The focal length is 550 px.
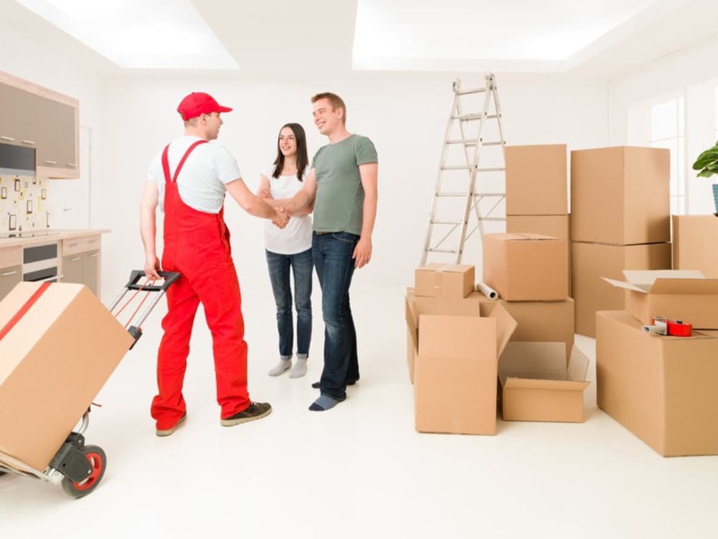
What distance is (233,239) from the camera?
21.7ft

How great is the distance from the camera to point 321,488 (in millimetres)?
1839

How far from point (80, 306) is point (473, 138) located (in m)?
5.47

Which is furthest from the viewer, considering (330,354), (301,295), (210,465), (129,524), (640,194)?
(640,194)

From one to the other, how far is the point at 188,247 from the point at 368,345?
6.43ft

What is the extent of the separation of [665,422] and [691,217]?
2.00m

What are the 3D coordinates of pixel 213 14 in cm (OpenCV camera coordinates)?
(-114, -200, 428)

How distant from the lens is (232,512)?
5.50 feet

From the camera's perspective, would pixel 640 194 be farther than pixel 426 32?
No

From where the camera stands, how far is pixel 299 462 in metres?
2.02

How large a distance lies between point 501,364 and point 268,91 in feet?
15.9

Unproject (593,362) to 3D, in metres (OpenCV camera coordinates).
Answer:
(1.39, 0.55, 3.35)

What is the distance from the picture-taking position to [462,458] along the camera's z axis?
207 cm

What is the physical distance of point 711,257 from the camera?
354 centimetres

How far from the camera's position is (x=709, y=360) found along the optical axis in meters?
2.06

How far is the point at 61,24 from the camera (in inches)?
182

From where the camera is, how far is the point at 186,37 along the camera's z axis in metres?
5.73

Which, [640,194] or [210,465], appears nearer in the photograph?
[210,465]

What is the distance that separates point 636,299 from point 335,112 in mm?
1566

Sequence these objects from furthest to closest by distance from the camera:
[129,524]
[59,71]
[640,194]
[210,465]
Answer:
[59,71] → [640,194] → [210,465] → [129,524]

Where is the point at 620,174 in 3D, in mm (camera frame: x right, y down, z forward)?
(1700, -619, 3678)

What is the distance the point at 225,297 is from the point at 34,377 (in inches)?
31.0
